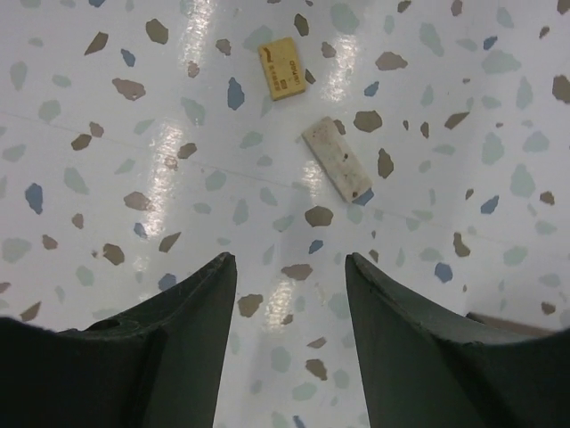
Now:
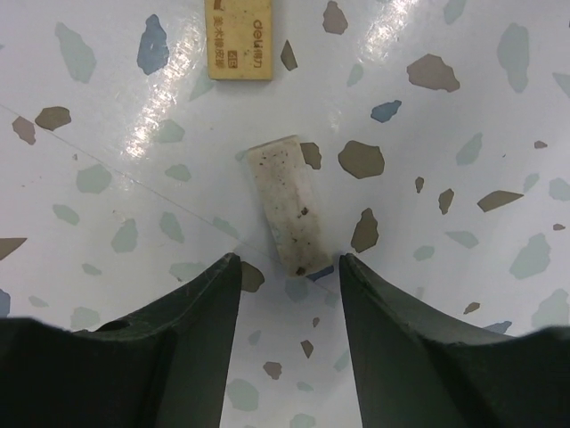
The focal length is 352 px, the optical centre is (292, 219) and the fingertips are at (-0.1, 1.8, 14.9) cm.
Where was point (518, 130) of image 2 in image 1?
[450, 76]
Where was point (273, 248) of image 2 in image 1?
[333, 187]
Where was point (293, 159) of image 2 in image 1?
[331, 128]
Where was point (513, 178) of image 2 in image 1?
[459, 104]
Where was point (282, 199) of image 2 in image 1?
[331, 152]
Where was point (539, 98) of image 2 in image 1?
[453, 56]
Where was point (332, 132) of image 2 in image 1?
[346, 110]
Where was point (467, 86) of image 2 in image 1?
[411, 61]
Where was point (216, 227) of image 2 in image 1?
[295, 189]
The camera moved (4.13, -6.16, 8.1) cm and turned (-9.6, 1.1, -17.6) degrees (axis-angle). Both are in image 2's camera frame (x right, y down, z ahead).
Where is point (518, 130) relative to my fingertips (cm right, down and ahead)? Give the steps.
Same point in image 1: (450, 76)
Lens distortion: small
With the camera's turn undone = (450, 76) rotated by (9.6, -1.1, 17.6) degrees = (501, 64)
Shift in y = 64 - 130 = -66 px
Pixels from centre = 64 - 219 = -155 px
Depth = (focal length * move down - pixels from centre * move ahead) / shift = (352 * (-6.16) - (-155) * 8.1) / (-66) = (-2168.32 - (-1255.5)) / (-66) = -912.82 / (-66) = 13.8 cm
Right of the camera = (x - centre x) * depth / focal length = (518 - 292) * 13.8 / 352 = 8.9 cm
Down from the camera = (y - centre y) * depth / focal length = (130 - 219) * 13.8 / 352 = -3.5 cm
From the fingertips = (right, down, depth) - fingertips = (8.9, -3.5, 13.8) - (-0.1, 1.8, 14.9) = (9.0, -5.3, -1.1) cm
Would the fingertips close on that exact spot? no
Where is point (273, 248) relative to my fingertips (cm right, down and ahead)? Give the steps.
Same point in image 1: (333, 187)
Lens distortion: small
With the camera's turn undone = (333, 187) rotated by (9.6, -1.1, 17.6) degrees = (344, 141)
Shift in y = 141 - 248 = -107 px
Pixels from centre = 141 - 219 = -78 px
Depth = (focal length * move down - pixels from centre * move ahead) / shift = (352 * (-6.16) - (-78) * 8.1) / (-107) = (-2168.32 - (-631.8)) / (-107) = -1536.52 / (-107) = 14.4 cm
Right of the camera = (x - centre x) * depth / focal length = (273 - 292) * 14.4 / 352 = -0.8 cm
Down from the camera = (y - centre y) * depth / focal length = (248 - 219) * 14.4 / 352 = 1.2 cm
From the fingertips = (right, down, depth) - fingertips = (-0.8, 1.2, 14.4) - (-0.1, 1.8, 14.9) = (-0.7, -0.6, -0.5) cm
Would the fingertips close on that exact spot? yes
